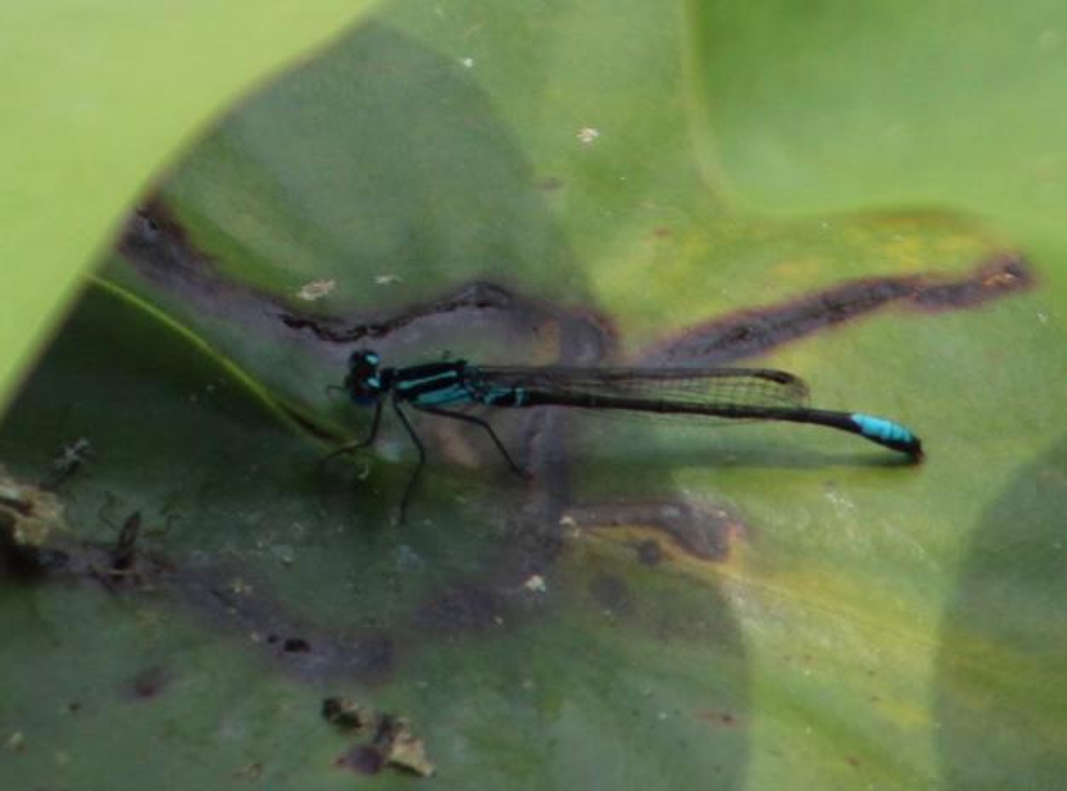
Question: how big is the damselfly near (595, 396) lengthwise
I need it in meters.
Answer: Approximately 0.031 m.

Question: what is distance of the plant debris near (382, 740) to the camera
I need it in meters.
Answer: Roughly 0.108 m from the viewpoint.

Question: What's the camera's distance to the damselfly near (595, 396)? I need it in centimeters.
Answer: Close to 12.6 cm.

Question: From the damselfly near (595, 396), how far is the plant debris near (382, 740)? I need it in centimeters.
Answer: The distance is about 2.6 cm.

